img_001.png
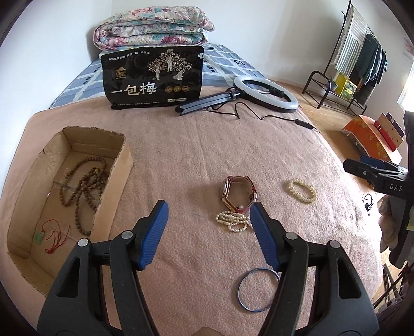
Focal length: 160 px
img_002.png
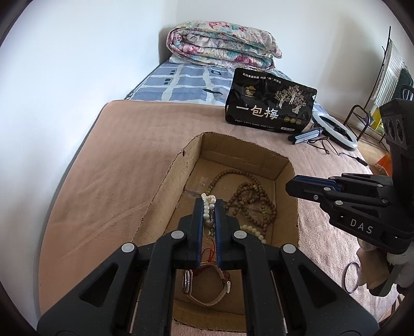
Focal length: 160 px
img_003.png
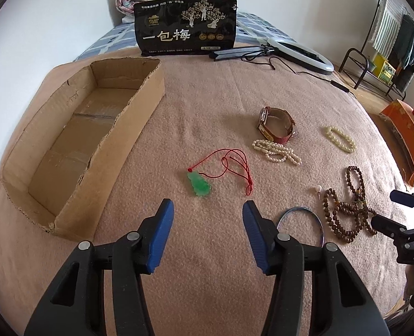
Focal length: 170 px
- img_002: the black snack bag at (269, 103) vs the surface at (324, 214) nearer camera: surface at (324, 214)
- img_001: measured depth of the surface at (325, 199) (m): 0.268
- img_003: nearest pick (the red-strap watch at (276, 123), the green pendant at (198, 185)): green pendant
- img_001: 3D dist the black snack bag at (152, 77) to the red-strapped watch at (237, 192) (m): 0.300
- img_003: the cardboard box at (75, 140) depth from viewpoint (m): 0.198
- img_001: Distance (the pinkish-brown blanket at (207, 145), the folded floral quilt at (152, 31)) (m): 0.880
